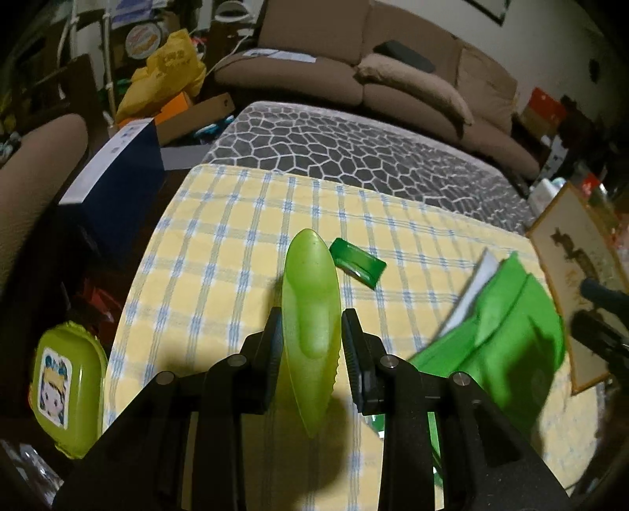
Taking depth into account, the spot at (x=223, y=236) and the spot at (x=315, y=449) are 0.186 m apart.
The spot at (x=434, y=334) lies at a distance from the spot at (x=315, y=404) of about 0.142 m.
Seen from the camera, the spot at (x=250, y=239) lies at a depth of 0.212 m.
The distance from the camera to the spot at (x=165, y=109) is 0.642 m.
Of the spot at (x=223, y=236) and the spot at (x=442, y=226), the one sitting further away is the spot at (x=442, y=226).
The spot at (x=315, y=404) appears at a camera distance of 0.096 m.
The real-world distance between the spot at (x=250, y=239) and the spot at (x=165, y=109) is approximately 0.813 m.
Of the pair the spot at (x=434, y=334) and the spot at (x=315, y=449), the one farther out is the spot at (x=434, y=334).
